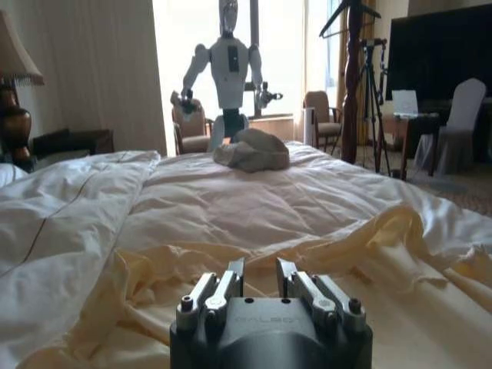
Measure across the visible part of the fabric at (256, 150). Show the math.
Real size ≈ 46.9 cm
Edges: (214, 150), (288, 150)
Apparent size = 288 - 214 = 74 px
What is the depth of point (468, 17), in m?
3.434
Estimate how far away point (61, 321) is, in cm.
44.2
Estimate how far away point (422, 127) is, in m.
3.223
